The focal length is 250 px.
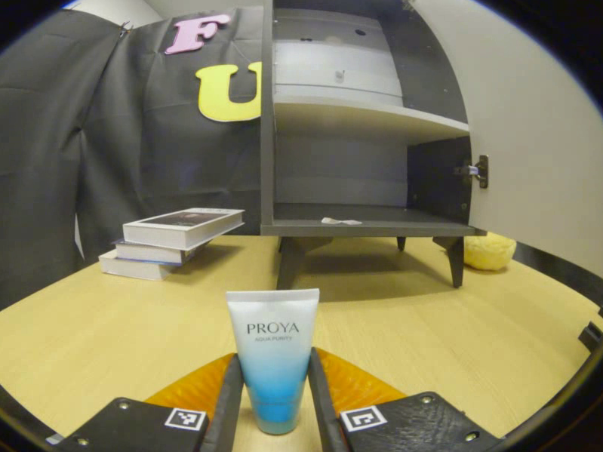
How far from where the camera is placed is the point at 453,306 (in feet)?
1.14

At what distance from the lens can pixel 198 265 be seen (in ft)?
1.76

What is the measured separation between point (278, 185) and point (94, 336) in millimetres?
550

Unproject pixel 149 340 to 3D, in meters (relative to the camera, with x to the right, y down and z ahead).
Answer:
(-0.202, 0.177, 0.242)

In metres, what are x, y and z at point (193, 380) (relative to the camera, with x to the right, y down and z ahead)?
(-0.050, 0.086, 0.086)

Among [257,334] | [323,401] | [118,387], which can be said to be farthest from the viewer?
[118,387]

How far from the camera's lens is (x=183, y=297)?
14.86 inches

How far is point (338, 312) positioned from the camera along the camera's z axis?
35.3 cm

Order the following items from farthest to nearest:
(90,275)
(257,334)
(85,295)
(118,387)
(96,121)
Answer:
(96,121) → (90,275) → (85,295) → (118,387) → (257,334)

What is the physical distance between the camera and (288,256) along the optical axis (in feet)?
1.27

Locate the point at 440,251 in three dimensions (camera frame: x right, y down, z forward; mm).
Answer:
(438, 85, 662)

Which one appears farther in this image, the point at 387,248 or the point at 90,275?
the point at 387,248

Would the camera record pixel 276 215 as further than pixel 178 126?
No

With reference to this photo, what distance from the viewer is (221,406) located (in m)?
0.07

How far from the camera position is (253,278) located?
0.48 metres

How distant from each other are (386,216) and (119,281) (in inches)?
22.99

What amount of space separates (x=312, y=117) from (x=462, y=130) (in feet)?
0.92

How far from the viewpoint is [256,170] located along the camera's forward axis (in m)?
0.85

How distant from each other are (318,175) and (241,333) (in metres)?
0.56

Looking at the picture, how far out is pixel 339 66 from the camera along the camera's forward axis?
57.6 cm

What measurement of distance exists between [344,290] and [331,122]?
358 millimetres

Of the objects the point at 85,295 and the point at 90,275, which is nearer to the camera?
the point at 85,295

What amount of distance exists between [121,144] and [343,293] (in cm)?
100.4
